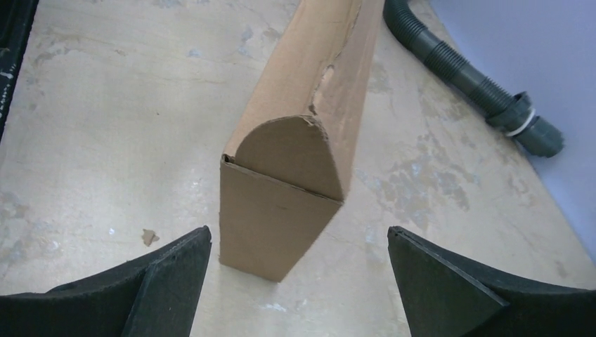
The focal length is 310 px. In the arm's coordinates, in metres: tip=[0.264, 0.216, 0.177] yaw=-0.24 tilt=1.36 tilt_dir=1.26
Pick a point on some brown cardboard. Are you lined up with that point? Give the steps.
Brown cardboard: pixel (288, 152)
Spot straight below the gripper: (249, 287)
Gap right in the image ≈ -0.015 m (as if seen from straight overhead; perspective puts the point's pixel right of the landing spot)
Gap up in the image ≈ 0.017 m
Image right, in the arm's axes = (cos(yaw), sin(yaw)) = (cos(-0.24), sin(-0.24)) = (0.971, -0.238)
Image up, in the arm's axes = (-sin(yaw), cos(yaw)) = (0.238, 0.971)
Move = gap right × image right + gap up × image up = -0.015 × (0.971, -0.238) + 0.017 × (0.238, 0.971) = (-0.011, 0.020) m
Target = tip + move = (0.264, 0.216) + (-0.011, 0.020) = (0.253, 0.236) m
Distance to move = √((-0.011)² + 0.020²) = 0.023 m
Lined up (within 0.02 m)? 0.023 ≥ 0.02, so no
